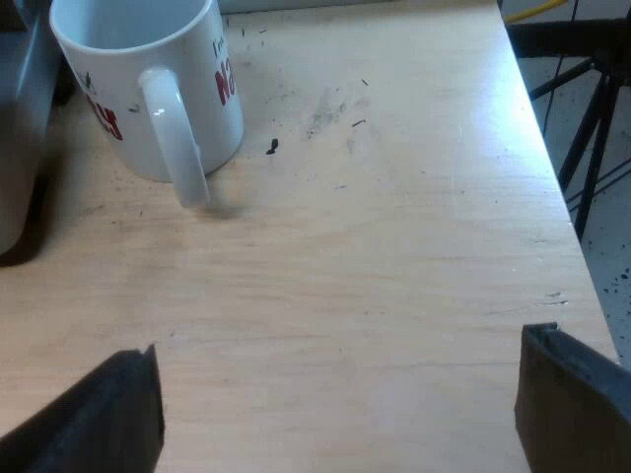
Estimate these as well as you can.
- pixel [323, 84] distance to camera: 15.7 in
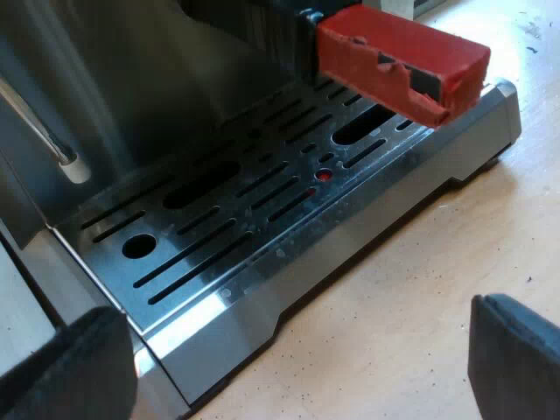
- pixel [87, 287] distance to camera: 11.2 in
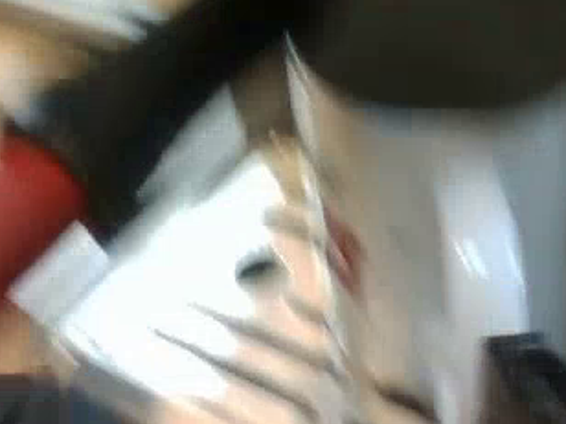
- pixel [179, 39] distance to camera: 9.1 in
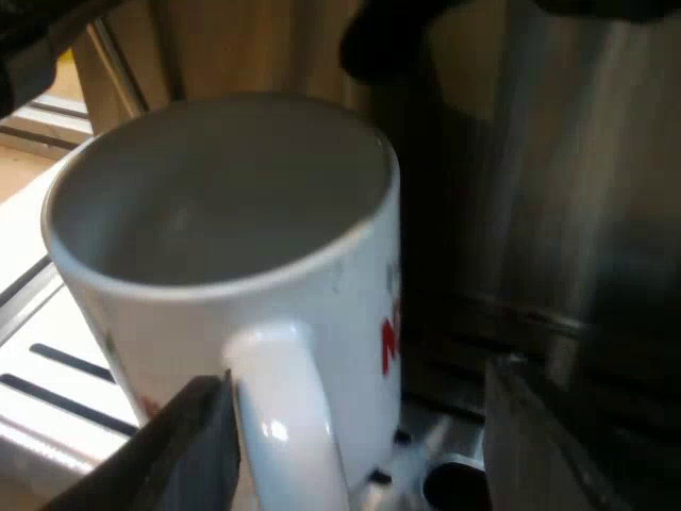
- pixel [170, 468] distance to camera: 3.5 in
